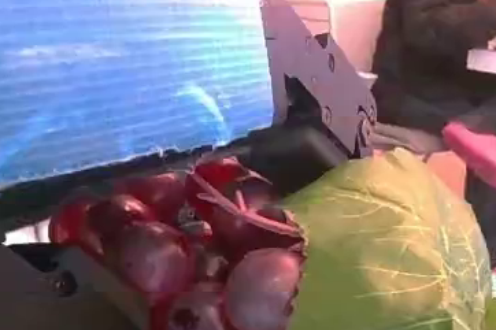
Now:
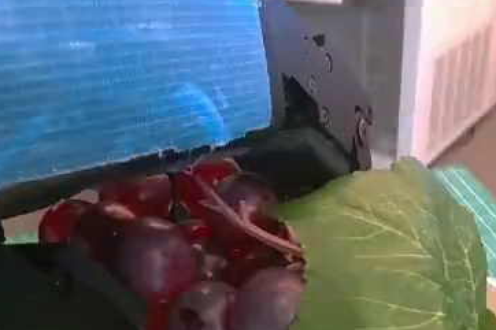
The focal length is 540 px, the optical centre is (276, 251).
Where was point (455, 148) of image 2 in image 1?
out of view
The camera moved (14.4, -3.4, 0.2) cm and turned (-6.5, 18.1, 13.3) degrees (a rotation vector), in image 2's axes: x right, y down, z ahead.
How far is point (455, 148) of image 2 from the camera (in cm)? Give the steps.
Match in image 1: out of view, so can't triangulate
Estimated depth ≈ 190.3 cm
